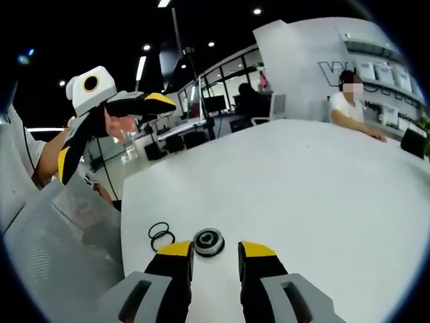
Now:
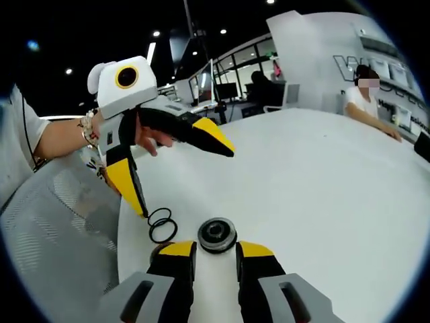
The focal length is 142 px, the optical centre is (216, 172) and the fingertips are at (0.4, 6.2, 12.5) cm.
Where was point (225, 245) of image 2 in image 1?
[215, 250]
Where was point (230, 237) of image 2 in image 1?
[218, 244]
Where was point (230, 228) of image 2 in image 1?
[218, 237]
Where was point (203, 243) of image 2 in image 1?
[197, 249]
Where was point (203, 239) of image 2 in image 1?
[197, 246]
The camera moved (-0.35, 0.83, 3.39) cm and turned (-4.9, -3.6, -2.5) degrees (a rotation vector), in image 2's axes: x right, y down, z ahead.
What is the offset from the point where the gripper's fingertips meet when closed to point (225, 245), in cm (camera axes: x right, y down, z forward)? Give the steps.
In image 1: (215, 250)
Lens distortion: too large to triangulate
Depth ≈ 13.0 cm
Right of the camera ≈ 0.9 cm
Down from the camera ≈ 7.4 cm
Offset = (right, down, depth) − fingertips = (0.9, 7.4, 13.0) − (0.4, 6.2, 12.5) = (0.5, 1.2, 0.5) cm
Is that point where the fingertips would close? maybe
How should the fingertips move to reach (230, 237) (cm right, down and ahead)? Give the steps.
In image 1: (218, 244)
Lens distortion: small
Corrected for the turn = (218, 244) rotated by (4.9, 3.6, 2.5) degrees = (224, 230)
Disparity in y = 230 − 237 = -7 px, too small to triangulate
Depth ≈ 13.5 cm
Right of the camera ≈ 1.4 cm
Down from the camera ≈ 6.7 cm
Offset = (right, down, depth) − fingertips = (1.4, 6.7, 13.5) − (0.4, 6.2, 12.5) = (1.0, 0.5, 1.0) cm
Is that point where the fingertips would close? maybe
